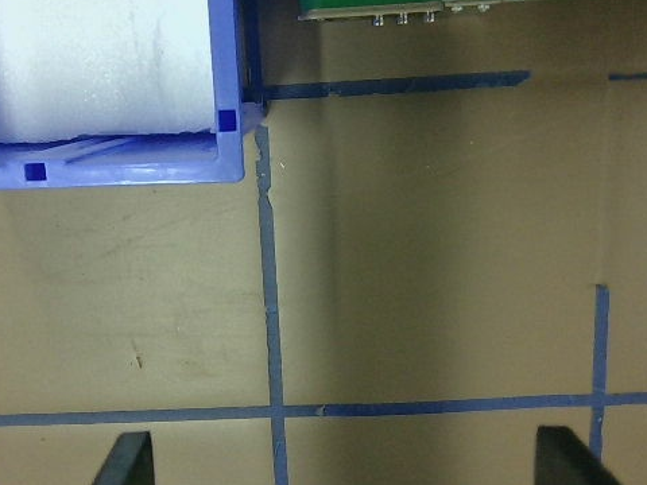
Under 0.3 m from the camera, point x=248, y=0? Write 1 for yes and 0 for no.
0
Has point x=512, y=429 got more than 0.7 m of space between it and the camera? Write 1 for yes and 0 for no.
0
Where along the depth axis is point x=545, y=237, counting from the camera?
45 cm or so.
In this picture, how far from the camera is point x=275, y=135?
Roughly 43 cm.
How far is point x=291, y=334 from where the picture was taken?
Depth: 47 cm.
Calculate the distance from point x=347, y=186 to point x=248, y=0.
Approximately 14 cm.
